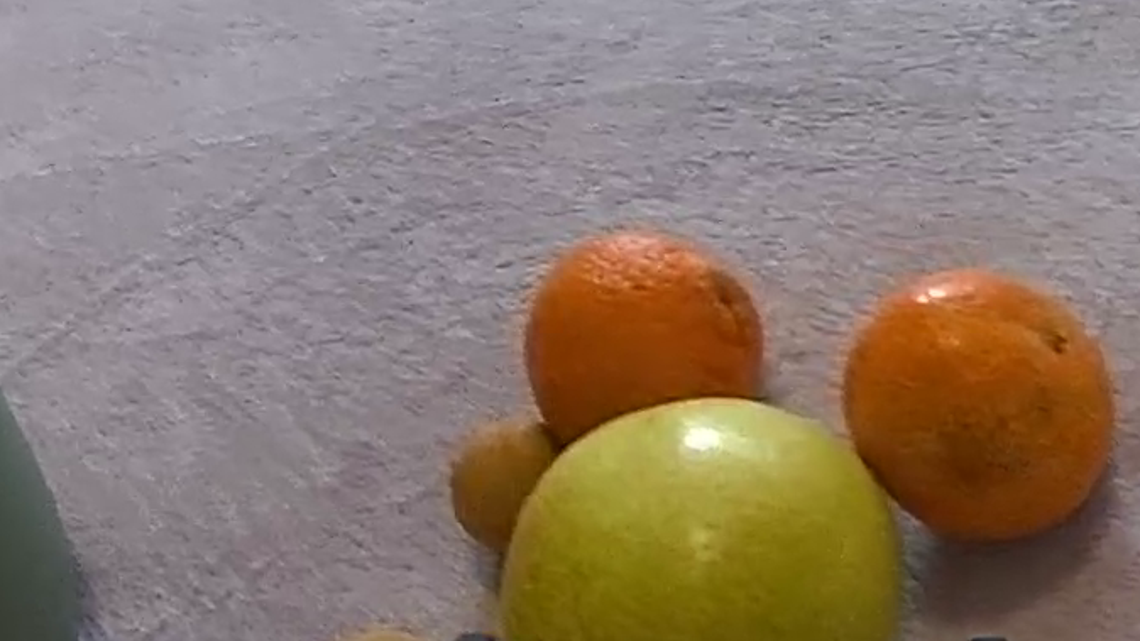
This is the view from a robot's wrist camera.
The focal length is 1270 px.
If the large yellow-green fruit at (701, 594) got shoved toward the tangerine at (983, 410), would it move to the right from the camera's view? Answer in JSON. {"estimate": "yes"}
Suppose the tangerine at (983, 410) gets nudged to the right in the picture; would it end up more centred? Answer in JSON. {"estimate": "no"}
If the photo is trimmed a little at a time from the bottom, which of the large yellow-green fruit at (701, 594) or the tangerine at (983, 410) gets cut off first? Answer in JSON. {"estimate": "the large yellow-green fruit"}
